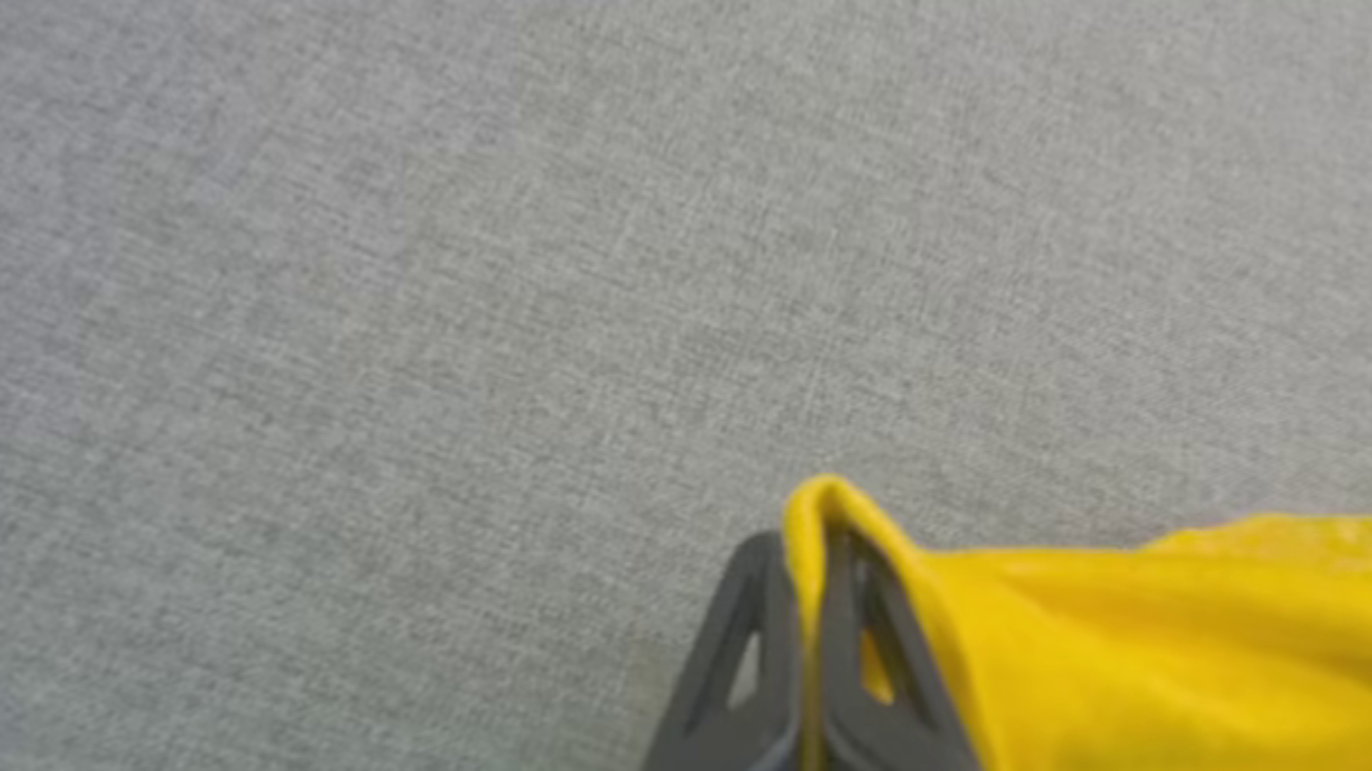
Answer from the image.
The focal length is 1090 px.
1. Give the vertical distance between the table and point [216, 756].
Approximately 0 mm.
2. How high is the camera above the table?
Approximately 139 mm.
